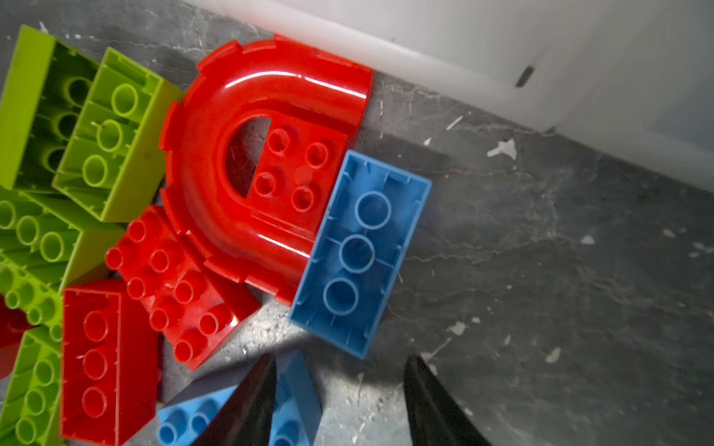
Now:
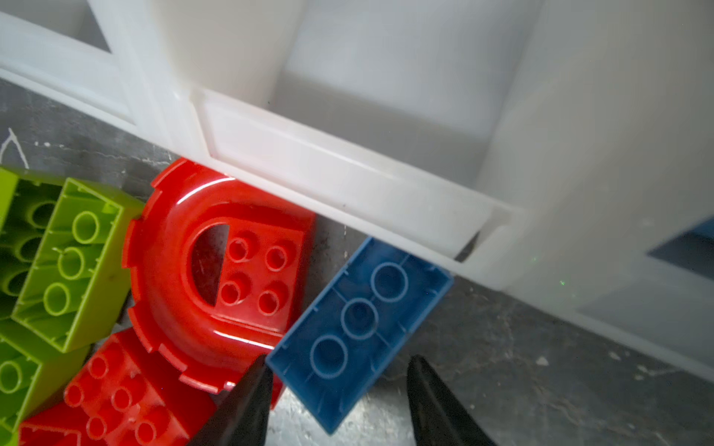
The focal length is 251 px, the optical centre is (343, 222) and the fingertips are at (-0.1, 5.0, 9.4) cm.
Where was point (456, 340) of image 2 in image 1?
[495, 219]
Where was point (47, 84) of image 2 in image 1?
out of view
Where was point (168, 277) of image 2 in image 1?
[203, 163]
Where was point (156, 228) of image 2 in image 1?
[196, 113]
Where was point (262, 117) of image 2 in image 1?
out of view
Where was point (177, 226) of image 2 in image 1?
[217, 114]
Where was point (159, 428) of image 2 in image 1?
[197, 290]
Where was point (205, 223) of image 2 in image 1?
[246, 113]
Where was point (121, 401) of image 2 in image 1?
[160, 264]
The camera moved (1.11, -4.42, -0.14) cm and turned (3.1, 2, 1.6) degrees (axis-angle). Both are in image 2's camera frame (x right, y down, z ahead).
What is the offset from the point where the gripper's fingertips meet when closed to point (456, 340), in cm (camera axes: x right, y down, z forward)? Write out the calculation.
In image 1: (495, 219)
Lens distortion: small
Without the rotation = (495, 219) rotated by (-3.1, -2, -1.6) degrees = (483, 228)
Parallax in y = 228 - 340 = -112 px
Pixels from centre = 228 - 222 = 6 px
Depth = (focal length × move down - pixels from centre × move ahead) / parallax = (251 × (-4.42) - 6 × (-0.14)) / (-112) = (-1109.42 - (-0.84)) / (-112) = -1108.58 / (-112) = 9.9 cm
Right of the camera ≈ 4.5 cm
Down from the camera ≈ 4.4 cm
From the fingertips = (right, down, depth) - fingertips = (4.5, 4.4, 9.9) - (-0.1, 5.0, 9.4) = (4.6, -0.6, 0.5) cm
Between the fingers? maybe
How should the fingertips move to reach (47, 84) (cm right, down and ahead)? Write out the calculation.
In image 1: out of view, so can't triangulate
Estimated depth ≈ 9.8 cm
Right of the camera ≈ -11.5 cm
Down from the camera ≈ -5.1 cm
From the fingertips = (right, down, depth) - fingertips = (-11.5, -5.1, 9.8) - (-0.1, 5.0, 9.4) = (-11.4, -10.1, 0.4) cm
Between the fingers? no
